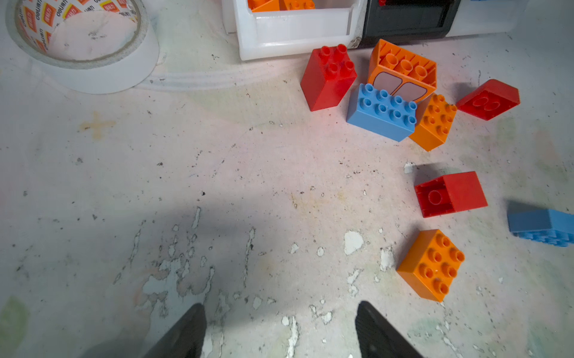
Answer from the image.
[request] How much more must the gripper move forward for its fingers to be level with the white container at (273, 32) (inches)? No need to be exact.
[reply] approx. 6 in
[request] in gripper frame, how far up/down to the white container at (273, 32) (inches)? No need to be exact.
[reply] up: 5 in
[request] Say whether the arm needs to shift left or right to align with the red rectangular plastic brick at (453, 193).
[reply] right
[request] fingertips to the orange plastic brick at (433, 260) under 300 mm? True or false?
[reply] true
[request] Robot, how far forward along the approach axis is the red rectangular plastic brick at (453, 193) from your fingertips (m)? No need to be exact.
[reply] approx. 0.09 m
